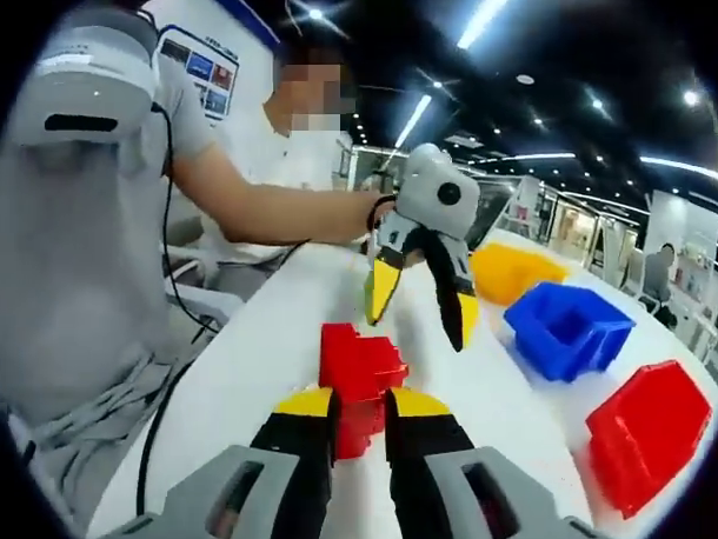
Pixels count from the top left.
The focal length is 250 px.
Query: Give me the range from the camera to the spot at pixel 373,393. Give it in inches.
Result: 3.9
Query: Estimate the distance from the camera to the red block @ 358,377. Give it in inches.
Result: 4.3
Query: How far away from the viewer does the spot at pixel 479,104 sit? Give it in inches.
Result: 118.4
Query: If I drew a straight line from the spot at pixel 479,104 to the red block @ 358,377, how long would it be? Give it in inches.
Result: 174.3
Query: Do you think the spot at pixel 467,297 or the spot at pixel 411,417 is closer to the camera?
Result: spot at pixel 411,417
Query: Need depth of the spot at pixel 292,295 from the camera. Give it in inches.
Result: 12.1
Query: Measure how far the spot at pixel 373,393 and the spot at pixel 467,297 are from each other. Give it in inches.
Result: 4.6
